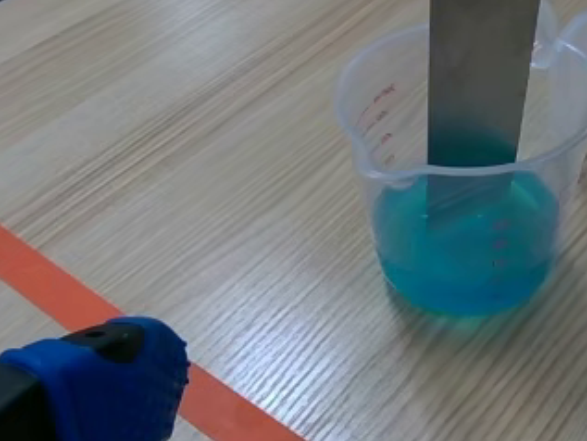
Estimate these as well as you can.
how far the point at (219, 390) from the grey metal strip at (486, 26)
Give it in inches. 6.3 in
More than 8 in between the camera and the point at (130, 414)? no
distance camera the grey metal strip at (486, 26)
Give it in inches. 8.8 in
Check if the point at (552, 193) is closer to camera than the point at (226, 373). yes
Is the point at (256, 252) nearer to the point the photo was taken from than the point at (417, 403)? no
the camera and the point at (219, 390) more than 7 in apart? yes
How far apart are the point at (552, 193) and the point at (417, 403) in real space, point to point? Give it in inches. 3.5 in
